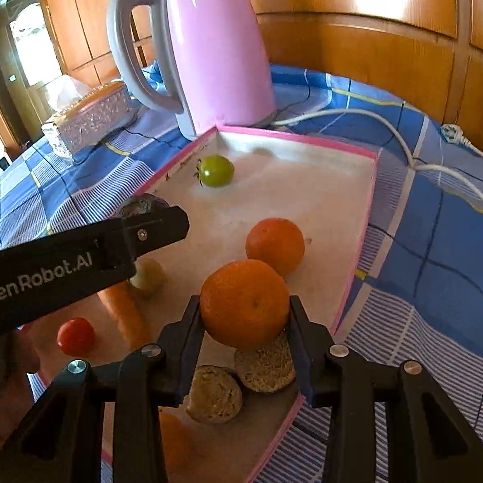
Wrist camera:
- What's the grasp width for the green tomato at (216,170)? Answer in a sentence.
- The physical width of the green tomato at (216,170) comes out to 3.4 centimetres.
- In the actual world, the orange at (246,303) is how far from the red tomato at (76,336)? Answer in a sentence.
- The estimated distance from the red tomato at (76,336) to the orange at (246,303) is 12.7 centimetres.
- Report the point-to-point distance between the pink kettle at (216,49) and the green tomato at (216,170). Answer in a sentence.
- The green tomato at (216,170) lies at a distance from the pink kettle at (216,49) of about 14.1 centimetres.
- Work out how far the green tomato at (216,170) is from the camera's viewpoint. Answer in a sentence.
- The green tomato at (216,170) is at a depth of 22.3 centimetres.
